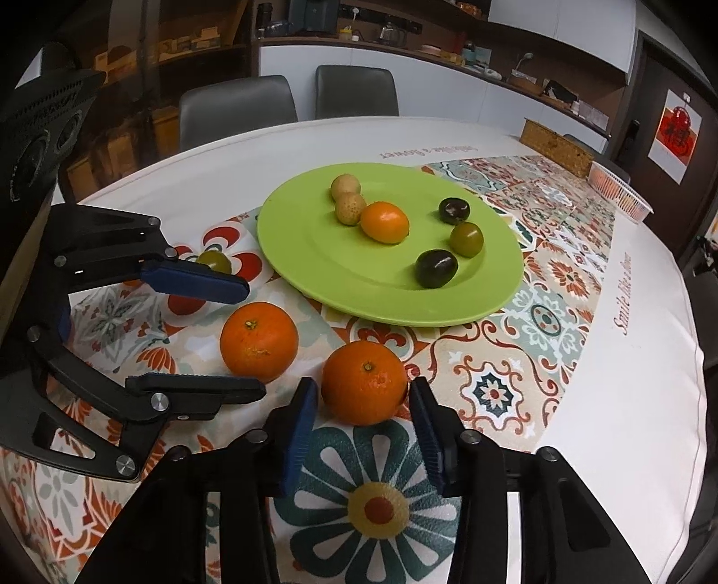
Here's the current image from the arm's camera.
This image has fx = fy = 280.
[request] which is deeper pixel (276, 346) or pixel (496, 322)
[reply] For pixel (276, 346) versus pixel (496, 322), the deeper object is pixel (496, 322).
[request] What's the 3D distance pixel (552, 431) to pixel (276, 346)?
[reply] The direct distance between pixel (552, 431) and pixel (276, 346) works out to 16.9 centimeters.
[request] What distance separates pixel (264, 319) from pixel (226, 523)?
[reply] Taking depth into account, pixel (264, 319) and pixel (226, 523) are 9.5 centimeters apart.
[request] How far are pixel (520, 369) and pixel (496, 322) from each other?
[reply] The direct distance between pixel (520, 369) and pixel (496, 322) works out to 4.0 centimeters.
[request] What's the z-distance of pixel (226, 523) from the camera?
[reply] Measured from the camera, pixel (226, 523) is 4.2 centimeters away.
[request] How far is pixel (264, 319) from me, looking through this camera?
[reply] The camera depth at pixel (264, 319) is 12.6 centimeters.
